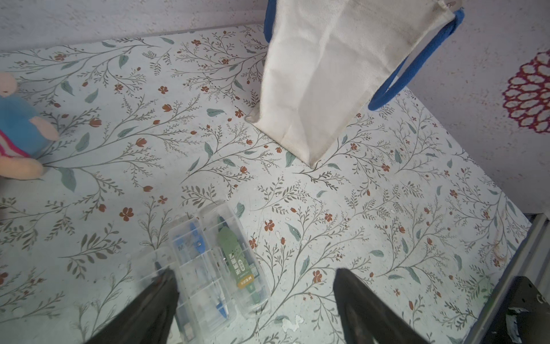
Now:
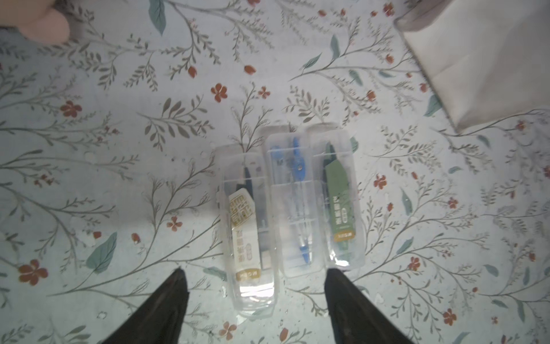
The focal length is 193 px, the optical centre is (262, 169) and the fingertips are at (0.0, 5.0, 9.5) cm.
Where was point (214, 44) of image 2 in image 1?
[116, 182]
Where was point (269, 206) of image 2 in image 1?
[181, 285]
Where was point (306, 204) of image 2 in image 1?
[211, 269]
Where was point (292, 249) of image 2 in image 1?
[211, 311]
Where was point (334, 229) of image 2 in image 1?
[237, 279]
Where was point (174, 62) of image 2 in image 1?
[86, 206]
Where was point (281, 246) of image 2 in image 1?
[202, 313]
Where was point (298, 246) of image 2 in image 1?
[215, 306]
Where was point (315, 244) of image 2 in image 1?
[227, 298]
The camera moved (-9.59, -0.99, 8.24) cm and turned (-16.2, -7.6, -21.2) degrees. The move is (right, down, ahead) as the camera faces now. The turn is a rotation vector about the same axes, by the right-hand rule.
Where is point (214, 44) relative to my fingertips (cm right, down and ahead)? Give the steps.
Same point in image 1: (116, 182)
Lens distortion: small
Without the rotation = (116, 182) rotated by (16.2, 7.6, 21.2) degrees = (160, 81)
Disparity in x = 160 - 214 = -54 px
Pixels from centre = 160 - 262 = -102 px
Depth = (focal length * move right - pixels from centre * move ahead) / disparity = (193 * (-9.59) - (-102) * 8.24) / (-54) = (-1850.87 - (-840.48)) / (-54) = -1010.39 / (-54) = 18.7 cm
Right of the camera ~ -4.6 cm
Down from the camera ~ -11.4 cm
From the fingertips = (right, down, depth) - fingertips = (-4.6, -11.4, 18.7) - (0.0, 5.0, 9.5) = (-4.6, -16.4, 9.2) cm
Between the fingers? no
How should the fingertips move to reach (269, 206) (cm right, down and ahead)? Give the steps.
Same point in image 1: (181, 285)
Lens distortion: small
Without the rotation = (181, 285) rotated by (16.2, 7.6, 21.2) degrees = (194, 191)
Disparity in x = 194 - 269 = -75 px
Pixels from centre = 194 - 262 = -68 px
Depth = (focal length * move right - pixels from centre * move ahead) / disparity = (193 * (-9.59) - (-68) * 8.24) / (-75) = (-1850.87 - (-560.32)) / (-75) = -1290.55 / (-75) = 17.2 cm
Right of the camera ~ 0.6 cm
Down from the camera ~ 3.1 cm
From the fingertips = (right, down, depth) - fingertips = (0.6, 3.1, 17.2) - (0.0, 5.0, 9.5) = (0.6, -1.9, 7.7) cm
Between the fingers? no
